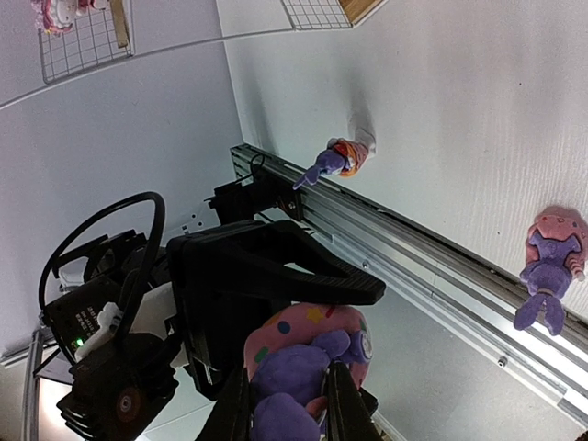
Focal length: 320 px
Pick the nearer of the point at [166, 131] and the point at [131, 75].
point at [131, 75]

I'd like the distance from the camera to the point at [24, 129]. Report lengths in metres. Leave out the unit.
0.49

What depth does the camera see the point at [556, 126] at (metres)? Leave out the unit.
0.17

Length of the straight line joining the point at [102, 333] and the point at [468, 279] (metres)? Leave out the unit.
0.33

Say which is more distant from the camera: the point at [102, 333] or the point at [207, 145].
point at [207, 145]

What's the distance to the point at [468, 279] from the camera position (metres)? Leave out the unit.
0.30

